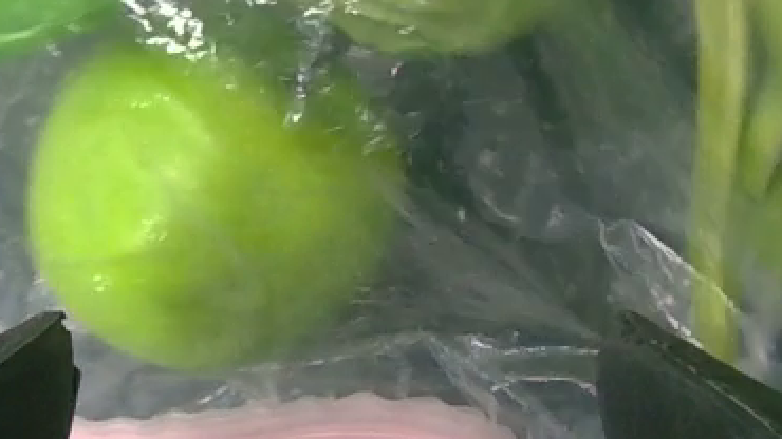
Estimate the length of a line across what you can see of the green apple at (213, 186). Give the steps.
Physical size ≈ 6.4 cm
Edges: (186, 369), (233, 60)
Apparent size = √((233 − 186)² + (369 − 60)²) = 313 px
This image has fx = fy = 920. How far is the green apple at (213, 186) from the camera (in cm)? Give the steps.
Depth = focal length × physical size ÷ apparent size = 920 × 6.4 ÷ 313 = 18.8 cm
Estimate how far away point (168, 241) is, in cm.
17.4
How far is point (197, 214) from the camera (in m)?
0.173
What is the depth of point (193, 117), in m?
0.171
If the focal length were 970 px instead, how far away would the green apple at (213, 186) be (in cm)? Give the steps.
Depth = focal length × physical size ÷ apparent size = 970 × 6.4 ÷ 313 = 19.8 cm
